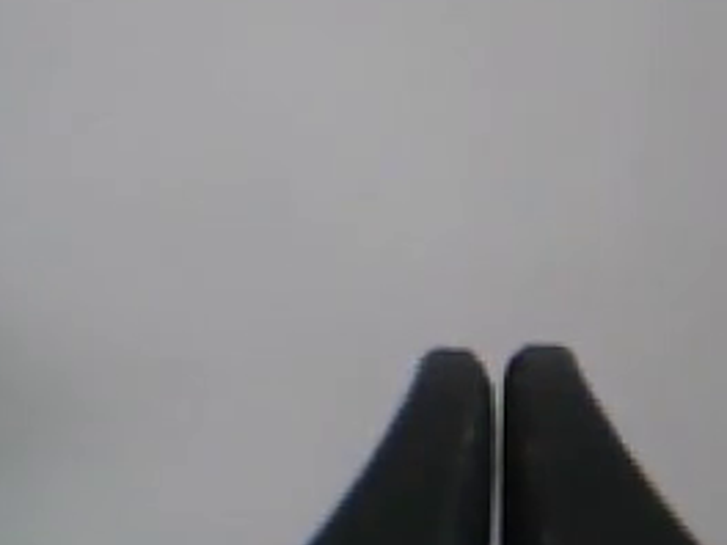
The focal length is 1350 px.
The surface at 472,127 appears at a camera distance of 634 millimetres.
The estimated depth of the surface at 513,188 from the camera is 642 millimetres.
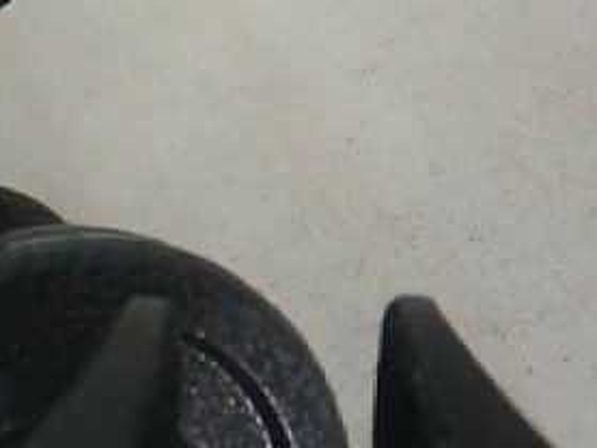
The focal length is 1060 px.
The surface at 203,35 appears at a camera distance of 418 millimetres.
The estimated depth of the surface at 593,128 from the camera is 322 millimetres.
